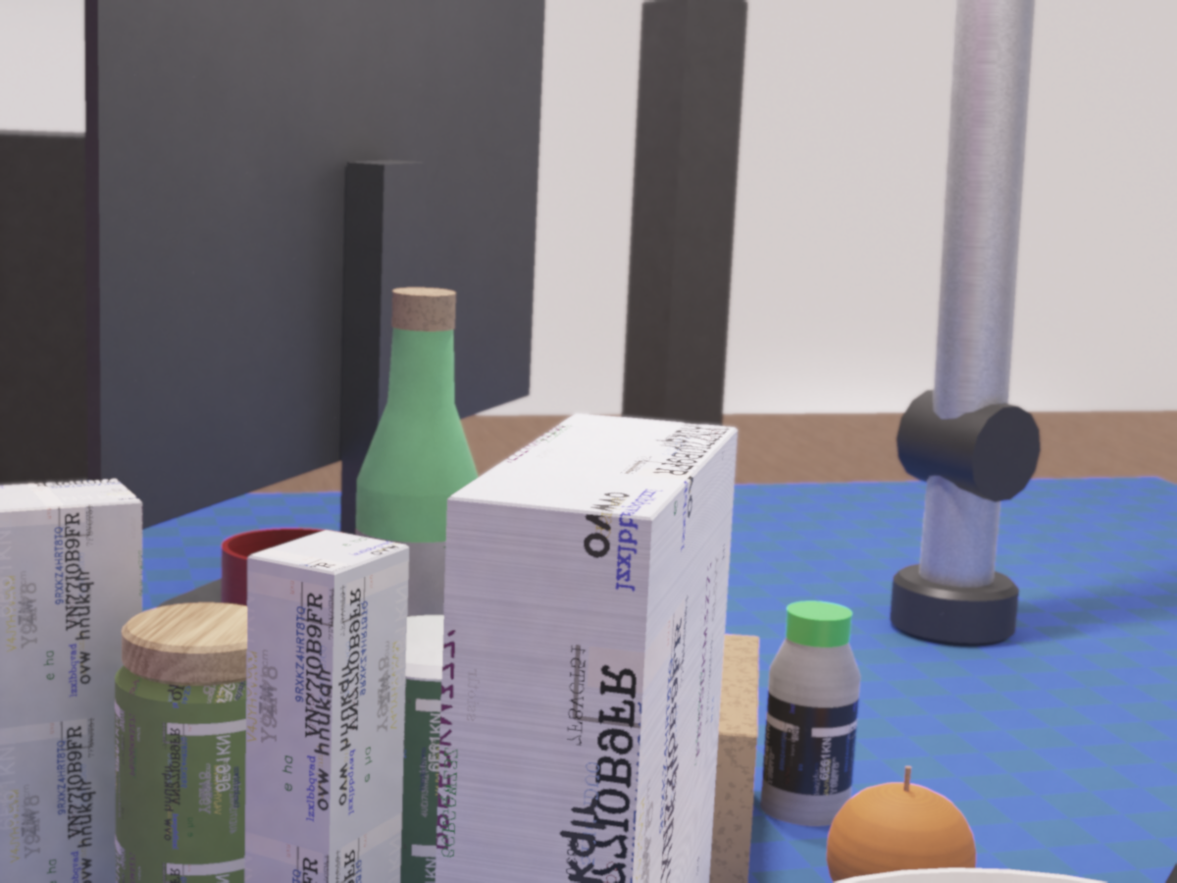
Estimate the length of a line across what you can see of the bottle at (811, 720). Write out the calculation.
True span ≈ 10.2 cm
Edge pixels: (804, 824), (819, 603)
Span in the image = √((819 - 804)² + (824 - 603)²) = 222 px
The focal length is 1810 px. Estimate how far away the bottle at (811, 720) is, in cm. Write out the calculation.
Distance = focal length · true span / span in the image = 1810 · 10.2 / 222 = 83.2 cm
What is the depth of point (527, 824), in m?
0.52
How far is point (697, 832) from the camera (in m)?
0.63
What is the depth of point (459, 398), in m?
1.26
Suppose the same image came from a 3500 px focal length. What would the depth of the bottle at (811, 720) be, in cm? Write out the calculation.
Distance = focal length · true span / span in the image = 3500 · 10.2 / 222 = 160.8 cm
